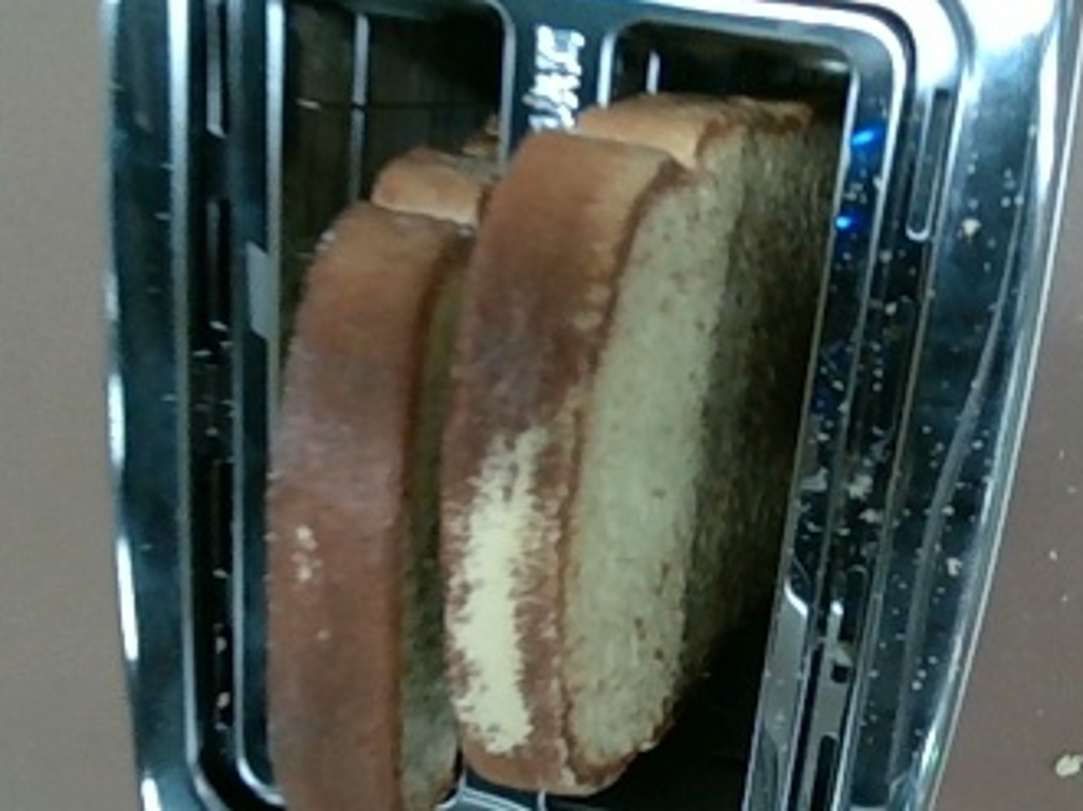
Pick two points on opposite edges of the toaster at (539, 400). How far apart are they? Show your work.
Actual size ≈ 15.3 cm
Opposite edges: (109, 400), (1025, 400)
Apparent size = 1025 - 109 = 916 px
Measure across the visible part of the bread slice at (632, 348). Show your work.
Actual size ≈ 10.3 cm
Opposite edges: (564, 794), (671, 96)
Apparent size = √((671 - 564)² + (794 - 96)²) = 706 px
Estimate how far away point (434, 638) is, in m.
0.18
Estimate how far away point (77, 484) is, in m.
0.43
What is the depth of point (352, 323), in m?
0.17
